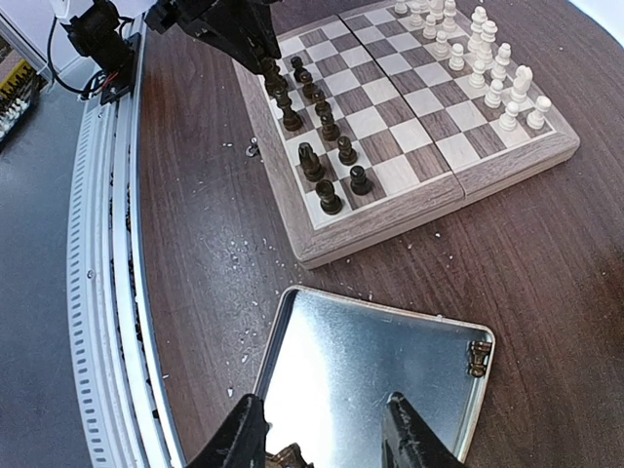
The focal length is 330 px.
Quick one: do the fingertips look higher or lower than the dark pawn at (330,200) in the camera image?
The fingertips are lower in the camera image.
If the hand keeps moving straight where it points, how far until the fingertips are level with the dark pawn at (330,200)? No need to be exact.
Looks like 0.17 m.
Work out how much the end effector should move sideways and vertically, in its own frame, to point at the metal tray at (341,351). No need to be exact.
It's 0.02 m to the right and 0.09 m down.
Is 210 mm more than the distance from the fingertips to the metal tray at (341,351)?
yes
